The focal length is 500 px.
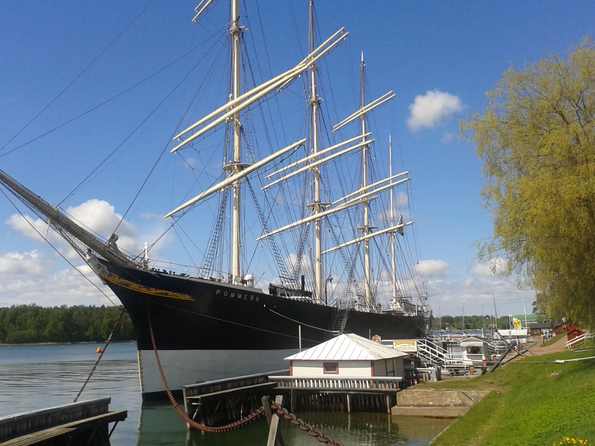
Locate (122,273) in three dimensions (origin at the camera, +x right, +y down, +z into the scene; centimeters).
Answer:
(-801, 233, 2300)

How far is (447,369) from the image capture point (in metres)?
28.2

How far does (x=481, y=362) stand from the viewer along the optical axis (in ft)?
90.7

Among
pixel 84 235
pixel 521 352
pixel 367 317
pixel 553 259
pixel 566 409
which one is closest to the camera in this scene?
pixel 566 409

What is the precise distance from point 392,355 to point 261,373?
19.7ft

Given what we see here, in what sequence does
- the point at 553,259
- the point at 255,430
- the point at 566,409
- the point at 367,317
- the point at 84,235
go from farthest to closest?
the point at 367,317
the point at 84,235
the point at 255,430
the point at 553,259
the point at 566,409

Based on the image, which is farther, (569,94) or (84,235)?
(84,235)

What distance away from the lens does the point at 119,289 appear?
76.3 feet

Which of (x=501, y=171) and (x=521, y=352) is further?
(x=521, y=352)

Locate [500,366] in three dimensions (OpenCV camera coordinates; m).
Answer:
(10.17, 7.19, 25.16)

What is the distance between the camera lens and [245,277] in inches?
1111

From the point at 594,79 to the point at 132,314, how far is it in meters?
20.3

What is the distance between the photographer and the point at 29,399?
28156 mm

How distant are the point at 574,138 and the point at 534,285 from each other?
169 inches

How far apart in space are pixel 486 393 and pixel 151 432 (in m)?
12.2

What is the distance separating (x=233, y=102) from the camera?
3016 centimetres

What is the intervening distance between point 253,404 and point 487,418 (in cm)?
1061

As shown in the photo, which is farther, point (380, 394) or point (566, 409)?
point (380, 394)

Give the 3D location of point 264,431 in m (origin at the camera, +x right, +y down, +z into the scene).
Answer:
(-1.17, 7.46, 18.00)

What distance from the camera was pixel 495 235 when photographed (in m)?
14.9

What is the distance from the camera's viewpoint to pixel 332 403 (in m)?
21.4

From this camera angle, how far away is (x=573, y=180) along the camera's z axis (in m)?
12.9

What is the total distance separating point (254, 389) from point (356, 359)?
14.4 feet
